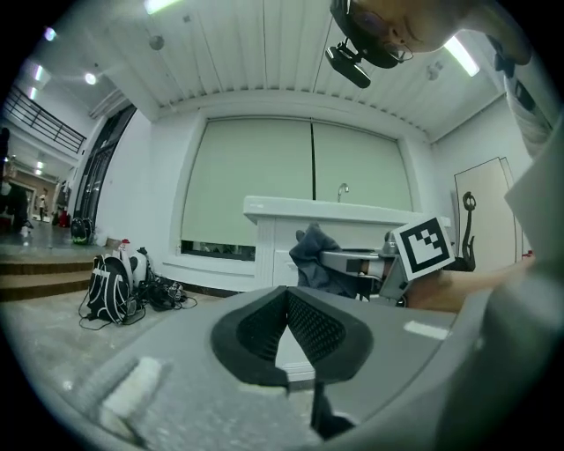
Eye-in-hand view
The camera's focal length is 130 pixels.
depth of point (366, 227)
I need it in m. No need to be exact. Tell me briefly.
Its depth is about 0.4 metres.
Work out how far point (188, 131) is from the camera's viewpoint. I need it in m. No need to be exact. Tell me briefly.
It's roughly 1.5 metres from the lens.
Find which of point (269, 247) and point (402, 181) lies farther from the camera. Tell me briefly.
Point (402, 181) sits farther back.
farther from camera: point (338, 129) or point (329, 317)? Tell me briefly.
Point (338, 129) is farther.
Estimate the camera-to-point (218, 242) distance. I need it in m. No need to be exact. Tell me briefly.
Depth: 1.5 metres.
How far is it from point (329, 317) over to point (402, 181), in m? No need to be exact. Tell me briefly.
That's roughly 2.6 metres.
